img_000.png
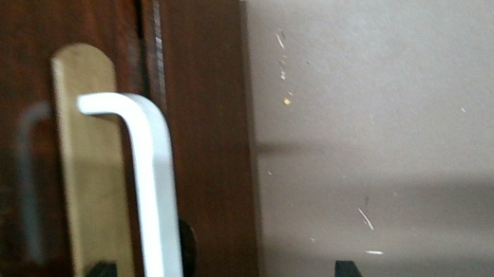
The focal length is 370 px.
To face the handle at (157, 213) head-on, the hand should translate 2.3 cm to the left and 3.5 cm up.
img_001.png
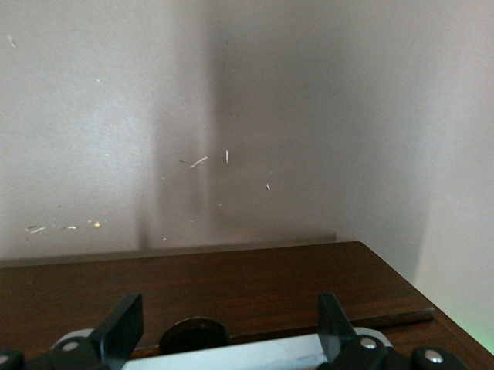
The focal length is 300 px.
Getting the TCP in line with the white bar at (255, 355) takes 1.3 cm to the right and 0.8 cm down.
